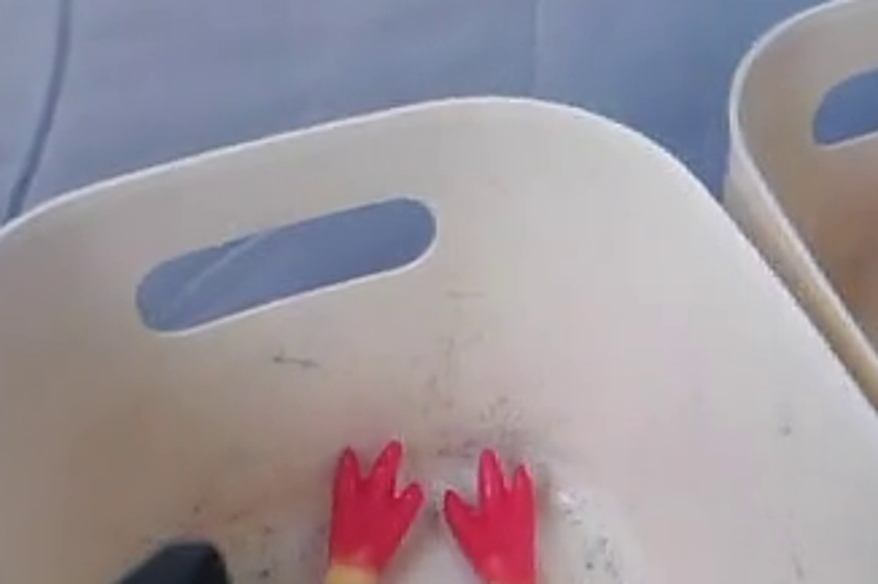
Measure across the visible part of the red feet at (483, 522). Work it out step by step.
Physical span: about 2.6 cm
Opposite edges: (448, 522), (534, 522)
Apparent span = 534 - 448 = 86 px
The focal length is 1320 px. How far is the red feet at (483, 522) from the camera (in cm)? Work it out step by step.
Depth = focal length * physical span / apparent span = 1320 * 2.6 / 86 = 39.9 cm
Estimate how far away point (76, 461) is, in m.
0.314
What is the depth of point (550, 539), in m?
0.402
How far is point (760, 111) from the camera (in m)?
0.349
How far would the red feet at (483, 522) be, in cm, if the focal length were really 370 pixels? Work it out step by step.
Depth = focal length * physical span / apparent span = 370 * 2.6 / 86 = 11.2 cm
